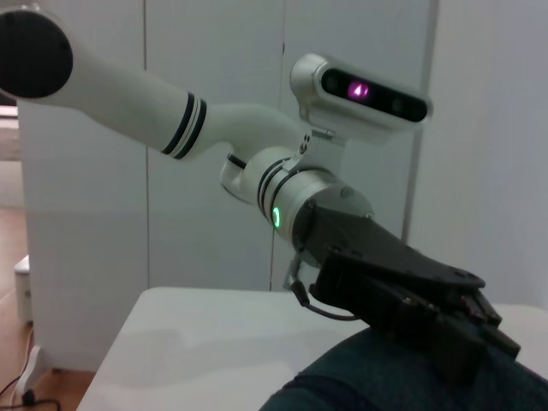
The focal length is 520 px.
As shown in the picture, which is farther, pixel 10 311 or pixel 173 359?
pixel 10 311

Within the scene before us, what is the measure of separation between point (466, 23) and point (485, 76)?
174 millimetres

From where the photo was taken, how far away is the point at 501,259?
2.969ft

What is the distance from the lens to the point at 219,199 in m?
1.578

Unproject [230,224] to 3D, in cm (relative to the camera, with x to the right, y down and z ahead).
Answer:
(-15.2, 5.2, 160.1)

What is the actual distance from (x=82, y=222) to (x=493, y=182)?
4.057 ft

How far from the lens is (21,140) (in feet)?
5.181

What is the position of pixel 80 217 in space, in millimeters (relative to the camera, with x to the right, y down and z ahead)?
(-626, 29, 1642)

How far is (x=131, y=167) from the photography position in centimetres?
157.7

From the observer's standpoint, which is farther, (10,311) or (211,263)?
(10,311)

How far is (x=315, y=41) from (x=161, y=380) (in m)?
1.071

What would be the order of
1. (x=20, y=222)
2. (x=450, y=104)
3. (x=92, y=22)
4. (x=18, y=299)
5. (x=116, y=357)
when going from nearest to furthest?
(x=116, y=357), (x=450, y=104), (x=92, y=22), (x=18, y=299), (x=20, y=222)

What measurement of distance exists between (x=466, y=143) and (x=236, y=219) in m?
0.739

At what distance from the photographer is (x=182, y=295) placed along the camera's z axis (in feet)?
2.432

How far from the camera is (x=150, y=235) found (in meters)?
1.639

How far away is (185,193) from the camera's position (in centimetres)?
158.4

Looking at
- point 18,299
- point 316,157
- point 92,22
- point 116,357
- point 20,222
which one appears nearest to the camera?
point 316,157

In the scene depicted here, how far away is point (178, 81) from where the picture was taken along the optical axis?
145.8 cm

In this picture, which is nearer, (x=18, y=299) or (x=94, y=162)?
(x=94, y=162)

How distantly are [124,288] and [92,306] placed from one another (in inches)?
5.12

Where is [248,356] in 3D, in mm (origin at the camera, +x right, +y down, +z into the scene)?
(-36, 171, 599)

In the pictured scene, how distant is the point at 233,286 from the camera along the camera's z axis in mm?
1673

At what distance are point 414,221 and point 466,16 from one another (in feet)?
1.797
